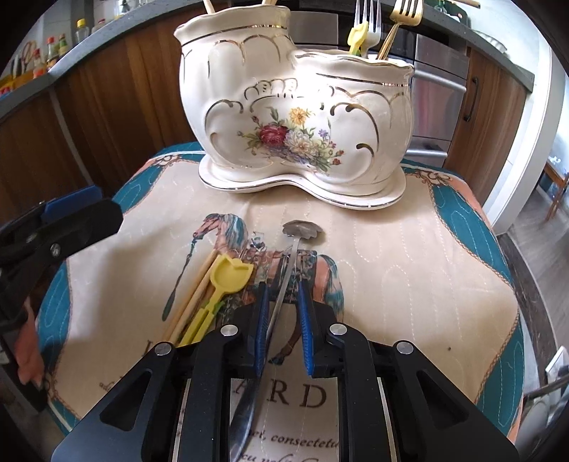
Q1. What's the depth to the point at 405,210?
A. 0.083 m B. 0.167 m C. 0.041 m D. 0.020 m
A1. B

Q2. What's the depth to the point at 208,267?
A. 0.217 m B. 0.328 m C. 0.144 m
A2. C

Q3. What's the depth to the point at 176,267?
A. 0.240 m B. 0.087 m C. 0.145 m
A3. C

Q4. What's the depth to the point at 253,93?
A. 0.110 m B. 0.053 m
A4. A

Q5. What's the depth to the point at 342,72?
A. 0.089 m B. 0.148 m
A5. A

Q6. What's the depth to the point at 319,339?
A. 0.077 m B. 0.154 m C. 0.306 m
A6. A

